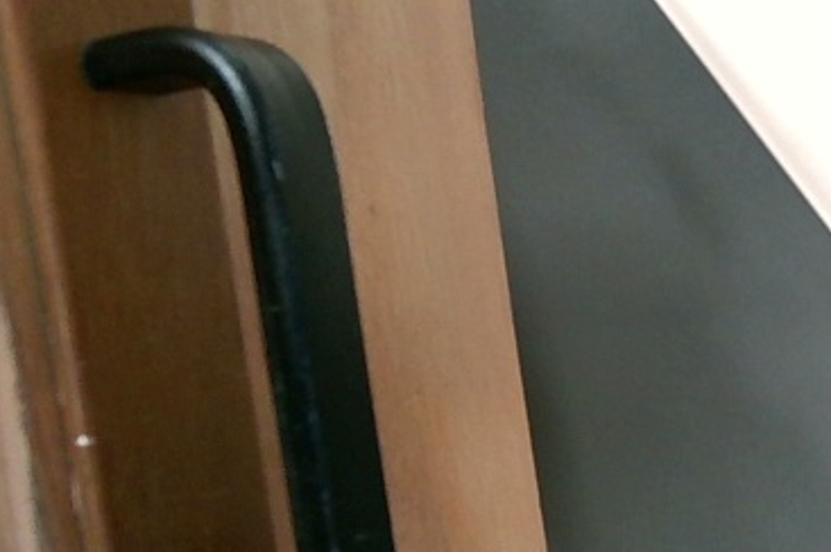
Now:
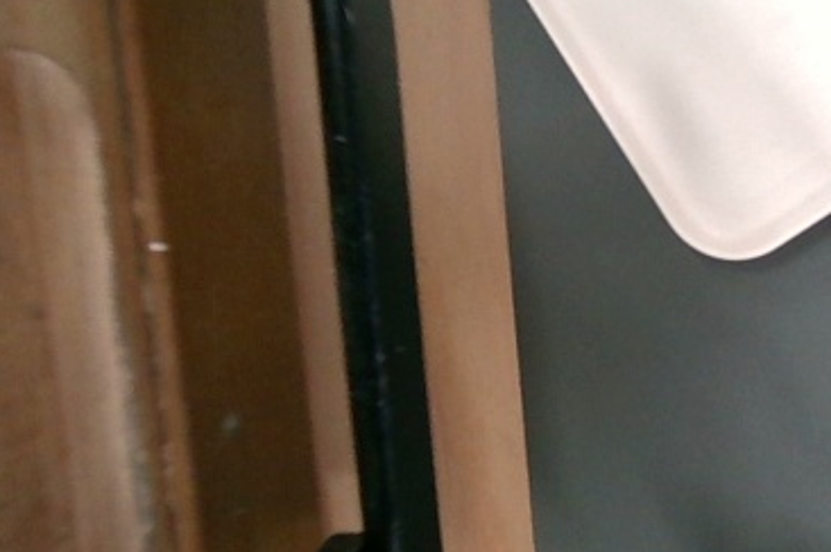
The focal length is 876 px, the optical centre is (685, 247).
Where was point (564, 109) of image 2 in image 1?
[742, 174]
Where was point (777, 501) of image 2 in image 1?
out of view
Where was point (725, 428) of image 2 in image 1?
out of view
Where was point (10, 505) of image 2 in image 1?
out of view
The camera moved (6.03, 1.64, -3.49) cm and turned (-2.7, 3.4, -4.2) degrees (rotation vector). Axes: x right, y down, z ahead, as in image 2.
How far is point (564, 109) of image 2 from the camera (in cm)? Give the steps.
Same point in image 1: (742, 174)
Lens distortion: small
With the camera's turn undone = (742, 174) rotated by (2.7, -3.4, 4.2) degrees = (697, 135)
Shift in x = 697 - 564 = 133 px
Pixels from centre = 697 - 685 = 12 px
Depth = (focal length * move right - pixels from centre * move ahead) / shift = (876 * 6.03 - 12 * (-3.49)) / 133 = (5282.28 - (-41.88)) / 133 = 5324.16 / 133 = 40.0 cm
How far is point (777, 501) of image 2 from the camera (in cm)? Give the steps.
Same point in image 1: out of view, so can't triangulate
Estimated depth ≈ 39.1 cm
